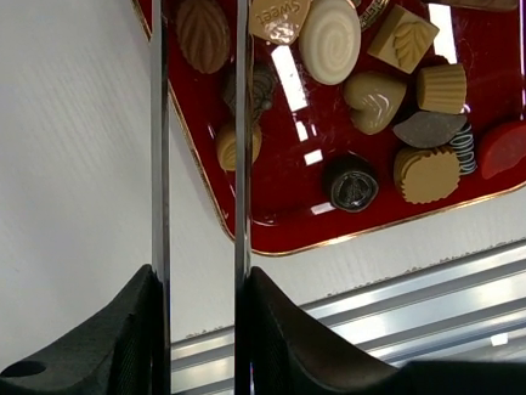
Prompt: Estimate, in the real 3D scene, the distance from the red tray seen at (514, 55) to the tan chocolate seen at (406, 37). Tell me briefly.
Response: From the red tray seen at (514, 55) to the tan chocolate seen at (406, 37) it is 58mm.

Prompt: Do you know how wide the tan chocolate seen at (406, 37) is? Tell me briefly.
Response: Width-wise, the tan chocolate seen at (406, 37) comes in at 22mm.

